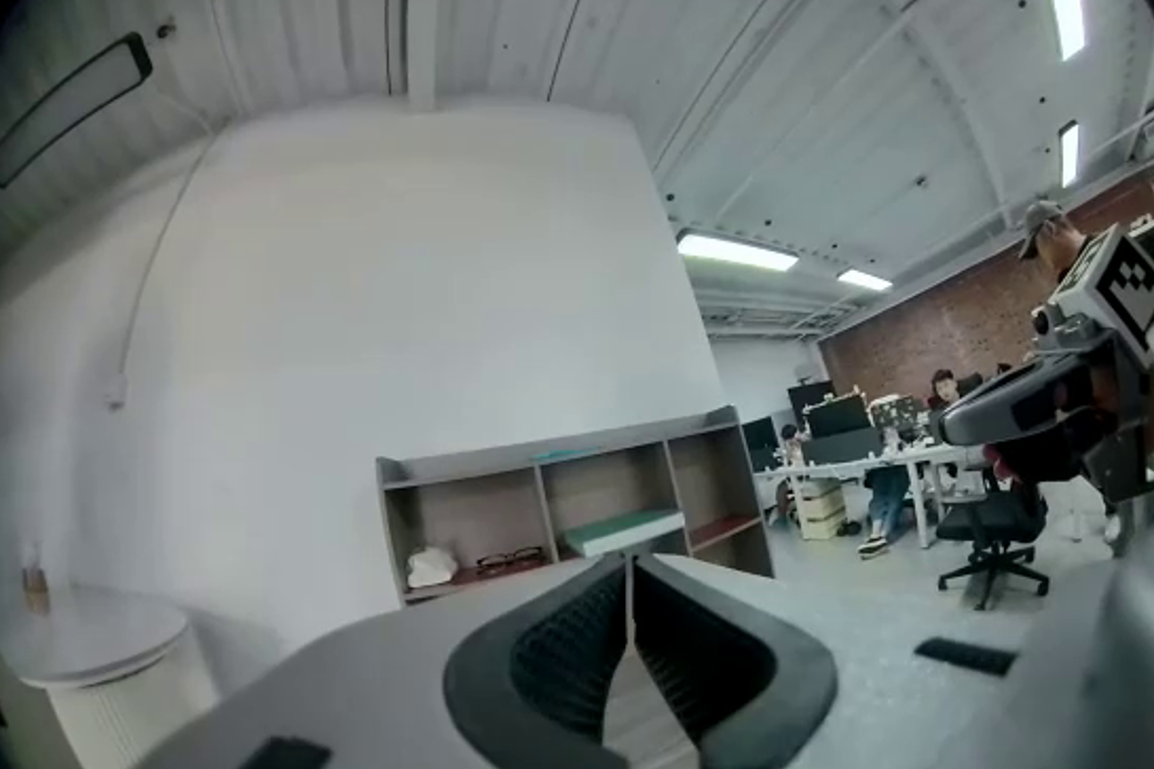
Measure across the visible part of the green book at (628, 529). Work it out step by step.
Physical size ≈ 24.8 cm
Endpoints: (571, 545), (682, 515)
Apparent size = √((682 - 571)² + (545 - 515)²) = 115 px
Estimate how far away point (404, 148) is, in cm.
80.6
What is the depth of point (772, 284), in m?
3.330
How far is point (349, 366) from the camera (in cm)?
62.6
